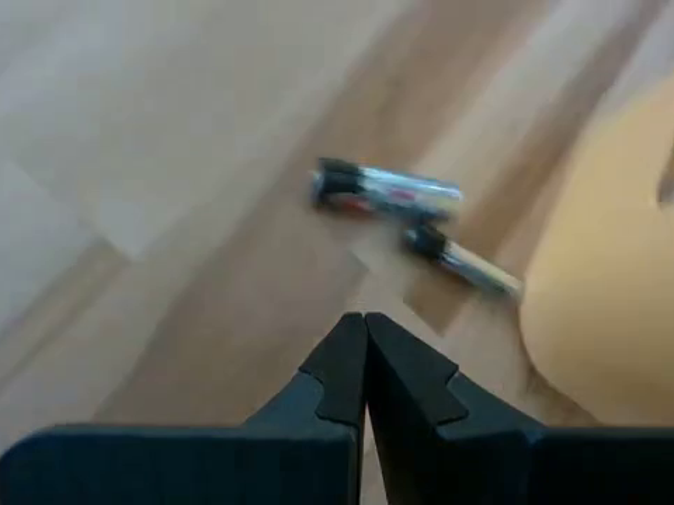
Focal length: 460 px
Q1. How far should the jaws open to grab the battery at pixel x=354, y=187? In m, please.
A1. 0.014 metres

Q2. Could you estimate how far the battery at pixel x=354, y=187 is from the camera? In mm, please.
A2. 146 millimetres

